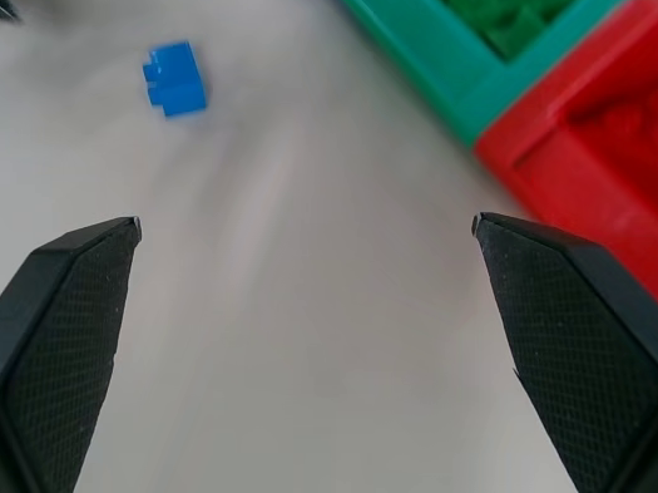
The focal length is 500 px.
<question>To set a sponge in the same half of the image as the blue block @ column 172, row 73, should the robot put it in the left or right half?</question>
<answer>left</answer>
<question>The arm nudges the blue block @ column 172, row 73 directly toward the red block @ column 595, row 147. In which image direction does the blue block @ column 172, row 73 move, left or right?</question>
<answer>right</answer>
